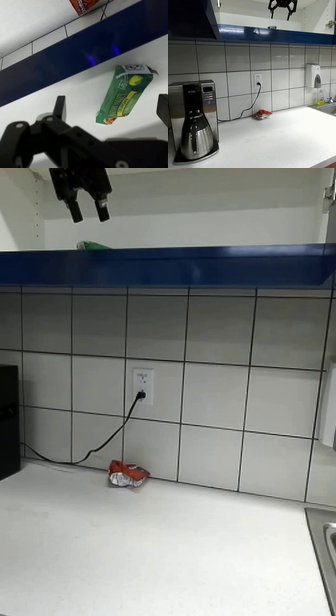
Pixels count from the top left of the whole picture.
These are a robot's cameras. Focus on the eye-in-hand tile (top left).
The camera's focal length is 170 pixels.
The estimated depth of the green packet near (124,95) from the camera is 0.213 m.
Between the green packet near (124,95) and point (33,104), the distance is 0.120 m.
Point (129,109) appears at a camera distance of 0.248 m.
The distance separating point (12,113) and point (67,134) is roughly 0.172 m.
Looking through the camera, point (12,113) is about 0.236 m away.
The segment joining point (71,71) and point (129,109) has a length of 0.105 m.
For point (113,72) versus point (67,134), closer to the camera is point (67,134).
